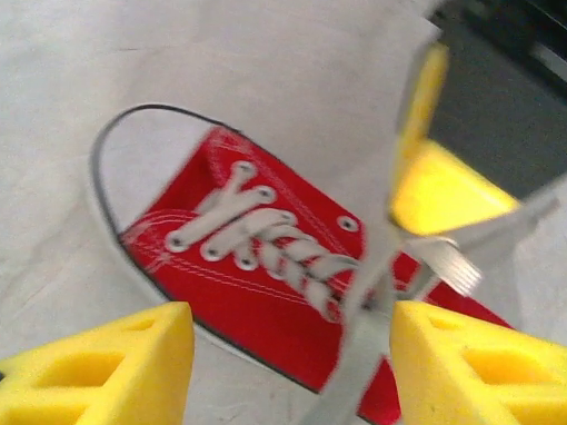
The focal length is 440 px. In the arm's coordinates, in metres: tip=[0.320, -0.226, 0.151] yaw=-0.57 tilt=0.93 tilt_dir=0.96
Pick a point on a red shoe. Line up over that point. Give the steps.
Red shoe: at (226, 230)
Going straight down, the gripper lands at: (277, 355)
Error right in the picture ≈ -0.023 m
Error up in the picture ≈ 0.048 m
Picture right, in the arm's axes = (cos(yaw), sin(yaw)) = (cos(-0.57), sin(-0.57)) = (0.842, -0.540)
Picture up, in the arm's axes = (-sin(yaw), cos(yaw)) = (0.540, 0.842)
Move = error right × picture right + error up × picture up = -0.023 × (0.842, -0.540) + 0.048 × (0.540, 0.842) = (0.007, 0.053) m
Target = tip + move = (0.320, -0.226) + (0.007, 0.053) = (0.327, -0.173) m
Distance to move = √(0.007² + 0.053²) = 0.053 m
Lined up already (within 0.02 m)? 0.053 ≥ 0.02, so no
